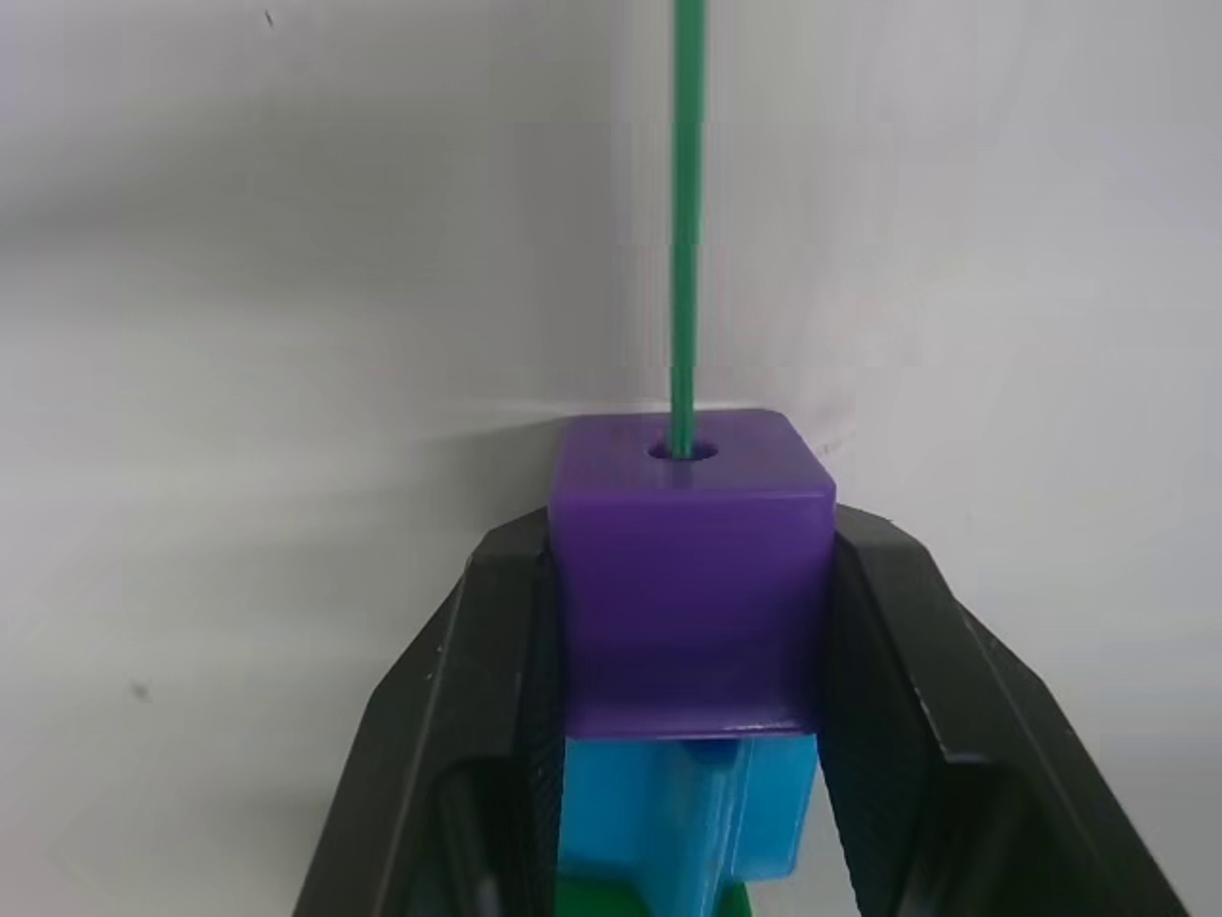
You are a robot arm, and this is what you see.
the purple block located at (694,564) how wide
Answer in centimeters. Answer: Roughly 2.7 cm.
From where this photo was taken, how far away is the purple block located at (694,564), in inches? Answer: Roughly 2.9 in.
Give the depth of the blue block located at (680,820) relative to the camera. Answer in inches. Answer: Roughly 3.7 in.
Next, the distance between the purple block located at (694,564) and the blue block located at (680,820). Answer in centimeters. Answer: Roughly 4.1 cm.
